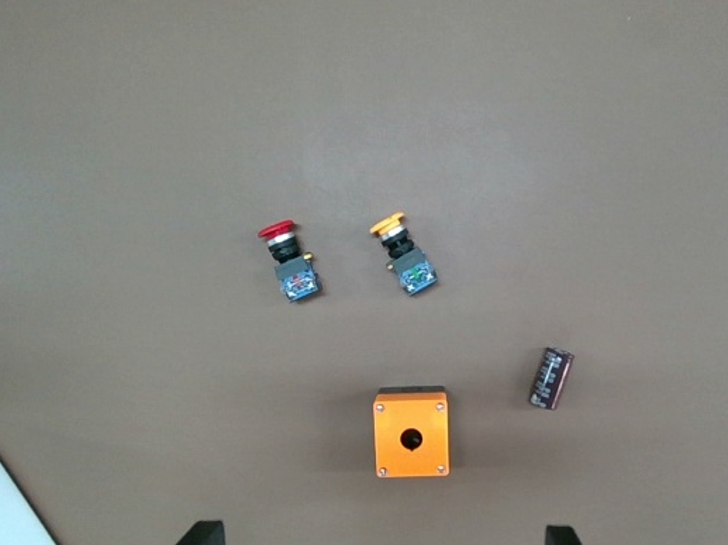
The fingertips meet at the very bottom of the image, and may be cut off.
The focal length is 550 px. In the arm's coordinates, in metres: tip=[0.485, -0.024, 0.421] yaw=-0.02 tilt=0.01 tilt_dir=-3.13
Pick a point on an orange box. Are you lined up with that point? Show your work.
Orange box: pixel (410, 434)
Spot straight below the gripper: (417, 349)
Error right in the image ~ -0.006 m
Error up in the image ~ -0.078 m
Image right, in the arm's axes = (cos(yaw), sin(yaw)) = (cos(-0.02), sin(-0.02)) = (1.000, -0.020)
Image up, in the arm's axes = (-sin(yaw), cos(yaw)) = (0.020, 1.000)
Move = error right * image right + error up * image up = -0.006 * (1.000, -0.020) + (-0.078) * (0.020, 1.000) = (-0.008, -0.078) m
Target = tip + move = (0.485, -0.024) + (-0.008, -0.078) = (0.477, -0.102) m
Distance to move = sqrt((-0.008)**2 + (-0.078)**2) = 0.078 m
Lined up (within 0.02 m)? 0.078 >= 0.02, so no
